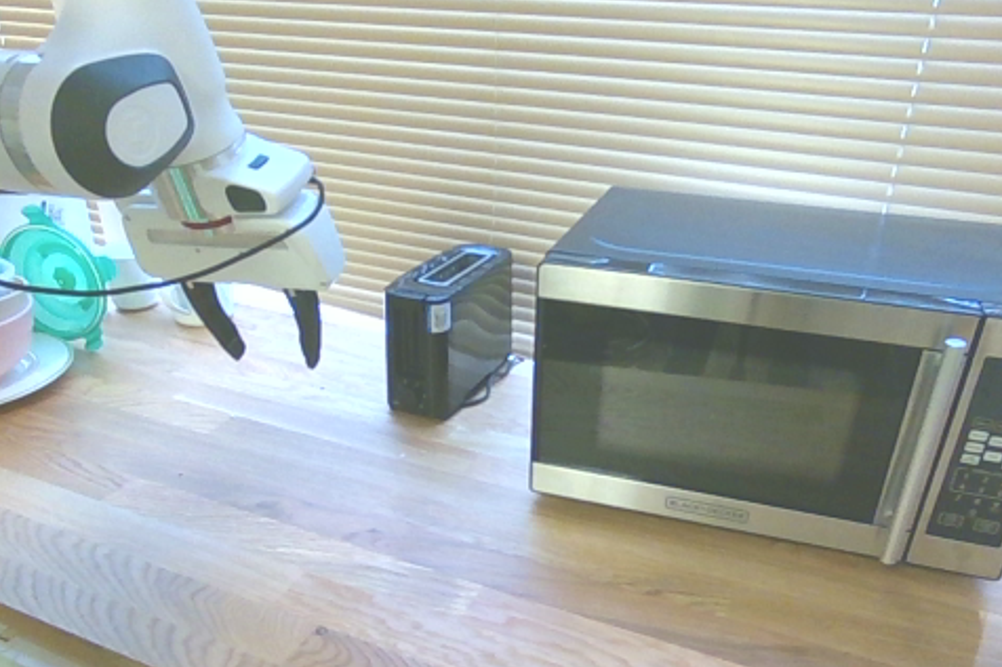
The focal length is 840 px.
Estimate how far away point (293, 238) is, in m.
0.67
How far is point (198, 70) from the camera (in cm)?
59.8
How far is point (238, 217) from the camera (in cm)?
66.2
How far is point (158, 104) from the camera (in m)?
0.56
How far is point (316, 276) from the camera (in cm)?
69.4
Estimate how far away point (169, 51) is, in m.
0.57
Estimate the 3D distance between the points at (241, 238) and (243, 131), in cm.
8.6
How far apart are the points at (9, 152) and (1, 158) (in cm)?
1.3
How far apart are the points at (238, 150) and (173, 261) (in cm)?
14.0
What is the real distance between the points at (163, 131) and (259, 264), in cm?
15.5
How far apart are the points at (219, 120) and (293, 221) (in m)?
0.09
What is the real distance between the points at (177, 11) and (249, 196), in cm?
13.0
